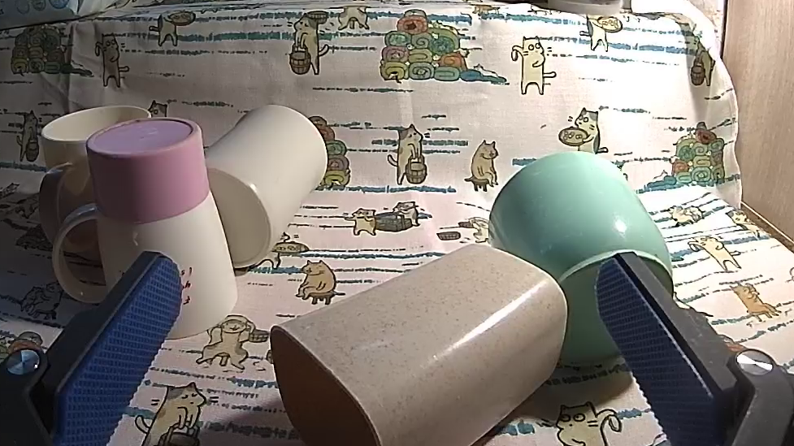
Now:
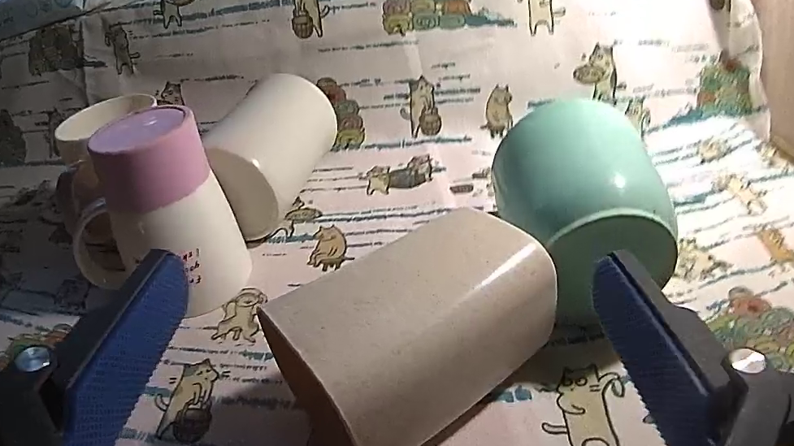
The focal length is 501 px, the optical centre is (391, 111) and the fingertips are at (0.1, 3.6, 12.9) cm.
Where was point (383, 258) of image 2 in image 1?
[401, 285]
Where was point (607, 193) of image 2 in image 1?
[611, 237]
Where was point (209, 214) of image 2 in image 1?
[204, 233]
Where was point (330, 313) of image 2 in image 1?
[354, 333]
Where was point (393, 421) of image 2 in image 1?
[418, 445]
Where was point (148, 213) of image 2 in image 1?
[144, 224]
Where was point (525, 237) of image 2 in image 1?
[539, 272]
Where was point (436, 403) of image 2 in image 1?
[450, 432]
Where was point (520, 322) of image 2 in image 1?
[536, 353]
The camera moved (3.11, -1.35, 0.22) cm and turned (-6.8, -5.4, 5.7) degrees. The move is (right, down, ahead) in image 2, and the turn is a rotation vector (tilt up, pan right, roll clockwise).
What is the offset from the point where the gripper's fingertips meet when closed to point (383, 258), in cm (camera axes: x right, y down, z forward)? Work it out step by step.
In image 1: (401, 285)
Lens distortion: small
With the camera's turn undone = (401, 285) rotated by (6.8, 5.4, -5.7) degrees = (461, 218)
Shift in x = 461 - 383 = 78 px
Pixels from centre = 461 - 391 = 70 px
Depth = (focal length * move right - pixels from centre * move ahead) / shift = (501 * 3.11 - 70 * 0.22) / 78 = (1558.11 - 15.4) / 78 = 1542.71 / 78 = 19.8 cm
Right of the camera ≈ -0.3 cm
Down from the camera ≈ 6.0 cm
Offset = (right, down, depth) - fingertips = (-0.3, 6.0, 19.8) - (0.1, 3.6, 12.9) = (-0.4, 2.4, 6.9) cm
Would closing now pinch that exact spot? no
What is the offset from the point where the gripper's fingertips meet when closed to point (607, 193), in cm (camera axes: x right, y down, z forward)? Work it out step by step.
In image 1: (611, 237)
Lens distortion: too large to triangulate
Depth by eye ≈ 19.5 cm
Right of the camera ≈ 9.1 cm
Down from the camera ≈ 3.5 cm
Offset = (right, down, depth) - fingertips = (9.1, 3.5, 19.5) - (0.1, 3.6, 12.9) = (9.0, -0.1, 6.6) cm
Would closing now pinch that exact spot? no
